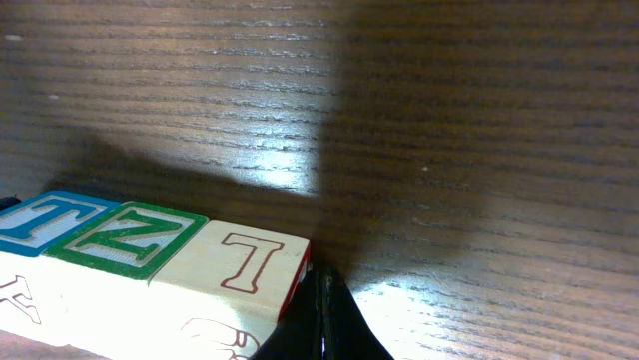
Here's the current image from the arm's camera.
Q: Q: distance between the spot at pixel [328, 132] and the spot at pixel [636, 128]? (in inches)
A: Approximately 2.4in.
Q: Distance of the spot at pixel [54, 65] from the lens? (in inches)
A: Roughly 3.5in from the viewpoint.
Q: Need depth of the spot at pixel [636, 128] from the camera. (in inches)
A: I'd estimate 2.5in.
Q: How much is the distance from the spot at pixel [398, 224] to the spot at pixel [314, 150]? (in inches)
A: Just about 1.1in.
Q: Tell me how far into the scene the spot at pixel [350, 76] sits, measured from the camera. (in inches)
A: Maybe 2.8in.
